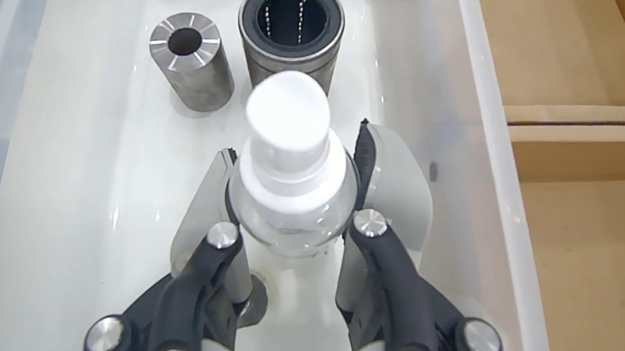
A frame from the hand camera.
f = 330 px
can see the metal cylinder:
Yes
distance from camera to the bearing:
19 centimeters
